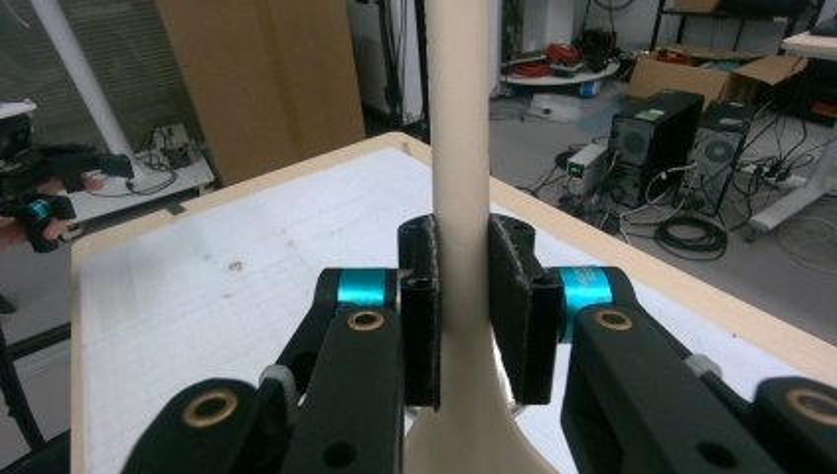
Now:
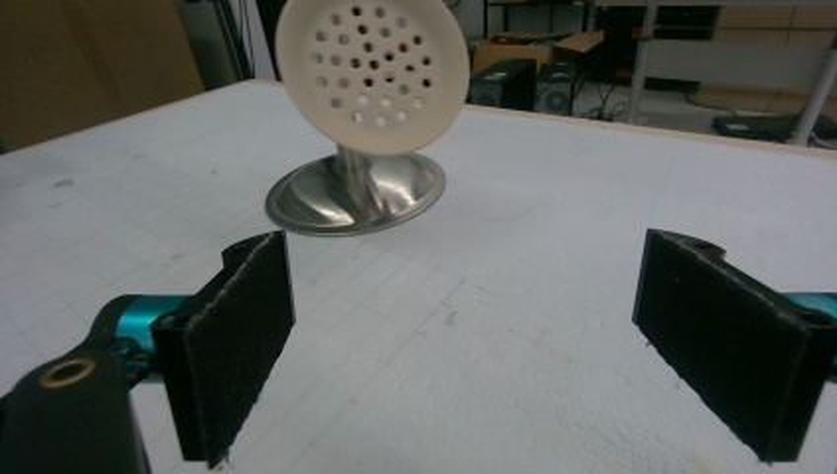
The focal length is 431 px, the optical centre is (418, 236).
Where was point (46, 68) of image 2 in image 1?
[238, 65]
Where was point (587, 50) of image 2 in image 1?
[777, 82]
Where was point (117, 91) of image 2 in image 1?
[286, 87]
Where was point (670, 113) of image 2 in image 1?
out of view
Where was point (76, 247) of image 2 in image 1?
[236, 362]
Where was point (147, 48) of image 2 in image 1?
[315, 50]
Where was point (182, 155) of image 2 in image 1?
[324, 253]
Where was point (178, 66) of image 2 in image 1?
[339, 66]
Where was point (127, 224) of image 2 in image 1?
[274, 343]
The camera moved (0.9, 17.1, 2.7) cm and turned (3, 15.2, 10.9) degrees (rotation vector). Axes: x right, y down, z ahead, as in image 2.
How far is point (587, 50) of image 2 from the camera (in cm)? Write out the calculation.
Match in image 1: (777, 82)
Lens distortion: small
Without the rotation = (777, 82) rotated by (-3, -15.2, -10.9) degrees = (586, 83)
Disparity in y = 83 - 50 = 33 px
Pixels from centre = 83 - 236 = -153 px
Depth = (focal length × move down - pixels from centre × move ahead) / disparity = (431 × 17.1 - (-153) × 2.7) / 33 = (7370.1 - (-413.1)) / 33 = 7783.2 / 33 = 235.9 cm
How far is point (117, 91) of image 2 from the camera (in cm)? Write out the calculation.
Match in image 1: (286, 87)
Lens distortion: small
Without the rotation = (286, 87) rotated by (-3, -15.2, -10.9) degrees = (122, 136)
Disparity in y = 136 - 91 = 45 px
Pixels from centre = 136 - 236 = -100 px
Depth = (focal length × move down - pixels from centre × move ahead) / disparity = (431 × 17.1 - (-100) × 2.7) / 45 = (7370.1 - (-270)) / 45 = 7640.1 / 45 = 169.8 cm
